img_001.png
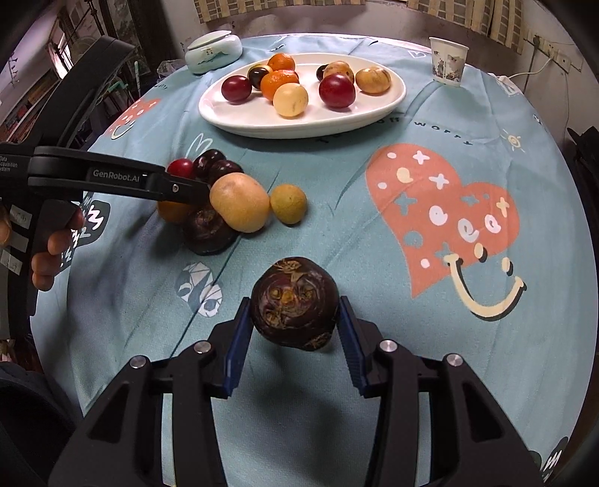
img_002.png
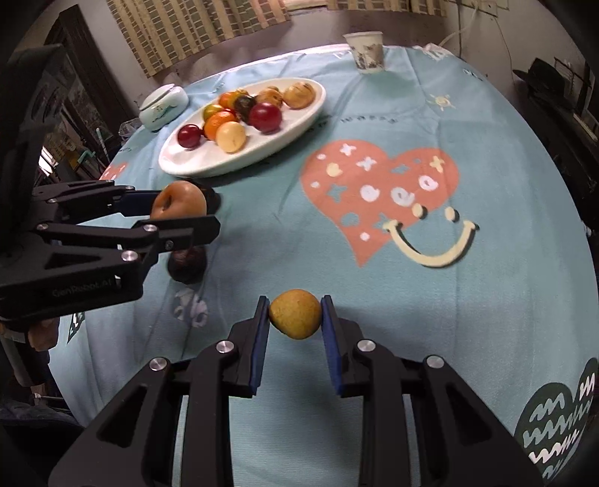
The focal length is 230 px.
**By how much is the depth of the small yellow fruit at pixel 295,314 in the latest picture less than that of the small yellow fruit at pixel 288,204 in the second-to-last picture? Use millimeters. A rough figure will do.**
50 millimeters

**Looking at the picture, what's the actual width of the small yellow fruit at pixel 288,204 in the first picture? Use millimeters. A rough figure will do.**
~25 millimeters

